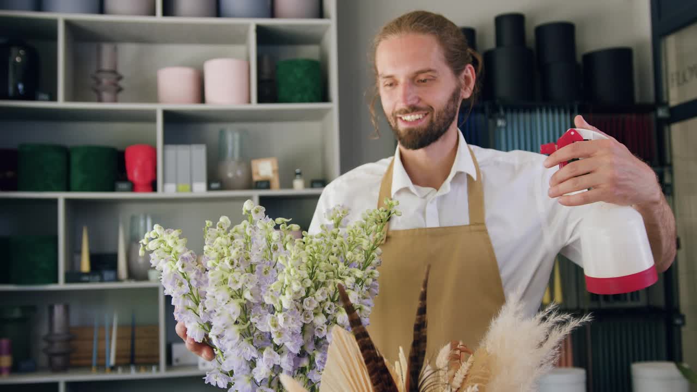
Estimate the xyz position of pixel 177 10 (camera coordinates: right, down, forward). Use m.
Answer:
(-0.84, -0.91, 2.85)

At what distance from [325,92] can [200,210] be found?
0.92 metres

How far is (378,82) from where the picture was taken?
4.72ft

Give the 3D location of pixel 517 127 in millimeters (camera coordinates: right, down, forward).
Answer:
(836, -338, 2879)

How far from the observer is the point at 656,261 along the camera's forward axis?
107 cm

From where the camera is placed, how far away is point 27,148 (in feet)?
8.87

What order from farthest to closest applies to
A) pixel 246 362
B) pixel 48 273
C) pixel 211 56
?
pixel 211 56
pixel 48 273
pixel 246 362

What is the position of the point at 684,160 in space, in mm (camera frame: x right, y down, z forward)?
(1674, -175, 2904)

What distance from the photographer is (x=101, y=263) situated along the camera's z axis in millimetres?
2961

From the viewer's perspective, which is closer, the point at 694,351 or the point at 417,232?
the point at 417,232

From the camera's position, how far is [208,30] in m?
2.90

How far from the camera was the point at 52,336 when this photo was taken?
2.71m

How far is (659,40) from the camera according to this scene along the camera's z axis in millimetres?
3066

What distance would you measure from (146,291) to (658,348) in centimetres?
262

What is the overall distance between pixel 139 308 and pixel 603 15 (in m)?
3.01

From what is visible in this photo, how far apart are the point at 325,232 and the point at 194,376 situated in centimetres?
246

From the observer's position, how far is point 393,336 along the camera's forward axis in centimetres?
132

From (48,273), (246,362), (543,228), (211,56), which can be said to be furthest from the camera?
(211,56)

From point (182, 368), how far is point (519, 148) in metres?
1.95

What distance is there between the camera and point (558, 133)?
2.90 m

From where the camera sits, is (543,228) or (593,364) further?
(593,364)

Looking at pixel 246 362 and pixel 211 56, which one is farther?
pixel 211 56

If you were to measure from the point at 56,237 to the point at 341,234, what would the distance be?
7.75 feet
